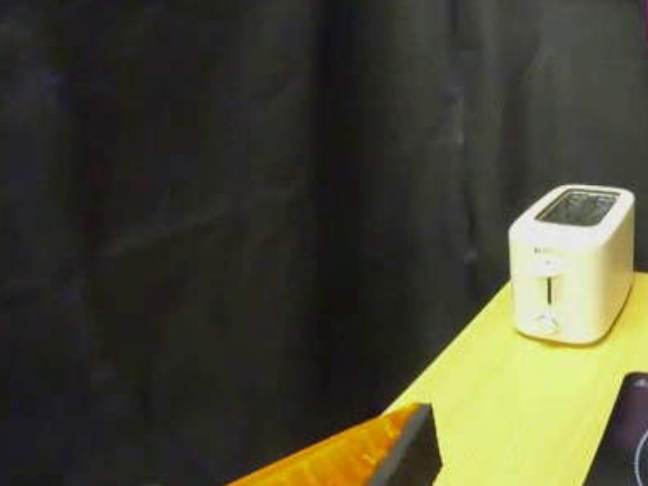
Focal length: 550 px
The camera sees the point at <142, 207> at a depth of 24.9 inches.
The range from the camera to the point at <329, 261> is 34.6 inches.
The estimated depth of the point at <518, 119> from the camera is 30.9 inches.
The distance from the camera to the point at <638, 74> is 24.2 inches.
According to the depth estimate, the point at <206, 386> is 29.3 inches from the camera.
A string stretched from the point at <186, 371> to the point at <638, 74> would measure 31.3 inches.
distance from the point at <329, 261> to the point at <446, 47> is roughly 17.7 inches
